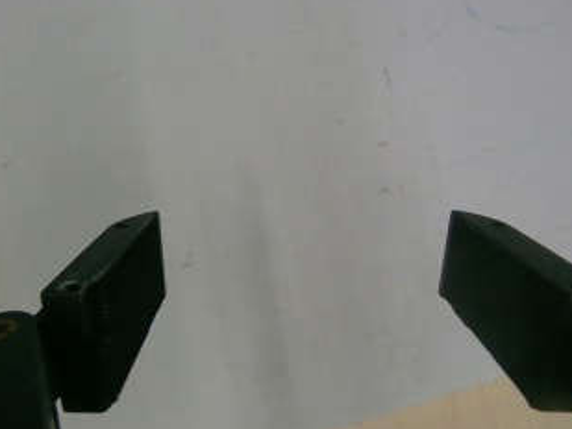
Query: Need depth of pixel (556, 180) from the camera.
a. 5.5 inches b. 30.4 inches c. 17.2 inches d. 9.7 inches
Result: d
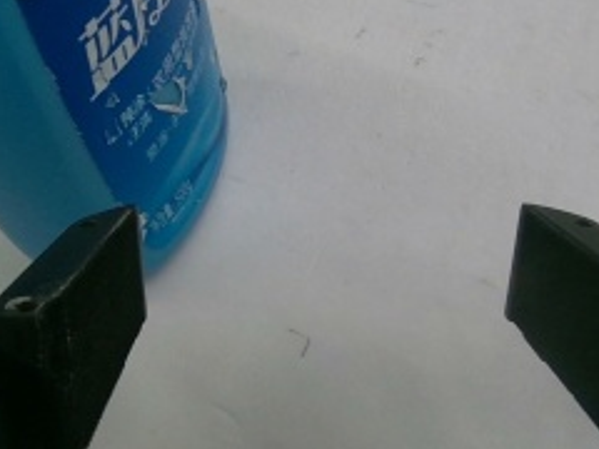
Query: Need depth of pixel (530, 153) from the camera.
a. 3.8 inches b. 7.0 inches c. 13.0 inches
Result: b
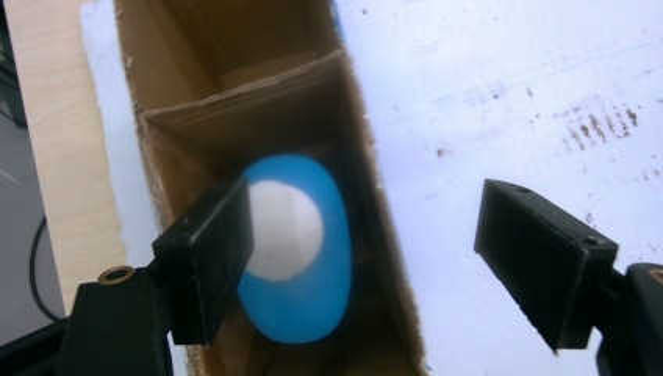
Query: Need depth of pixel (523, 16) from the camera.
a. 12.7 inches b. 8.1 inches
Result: a
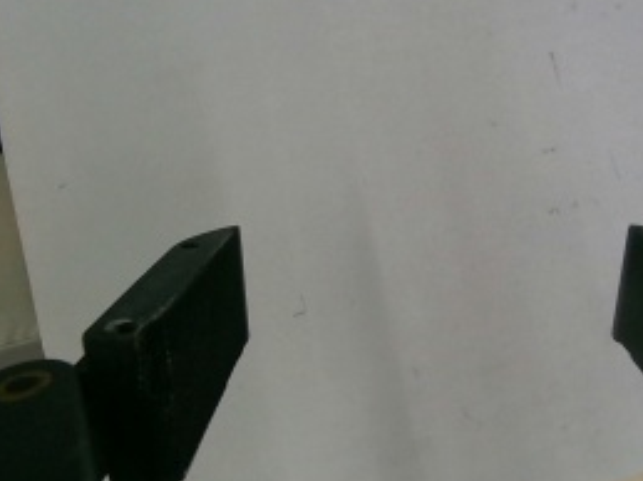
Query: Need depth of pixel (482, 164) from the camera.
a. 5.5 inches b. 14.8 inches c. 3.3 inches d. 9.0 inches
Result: d
